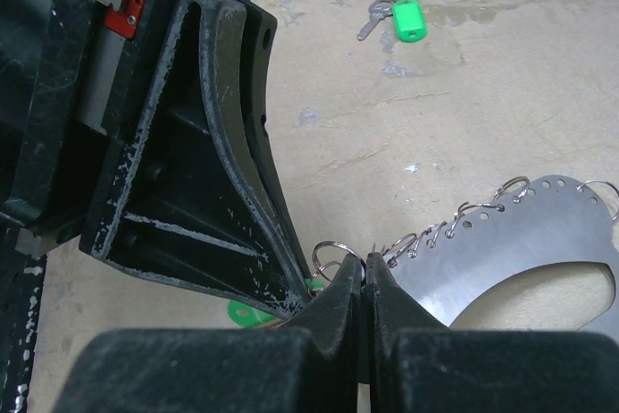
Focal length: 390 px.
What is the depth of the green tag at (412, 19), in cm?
29.2
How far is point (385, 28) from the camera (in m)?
0.296
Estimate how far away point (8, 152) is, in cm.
11.4
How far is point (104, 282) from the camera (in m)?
0.217
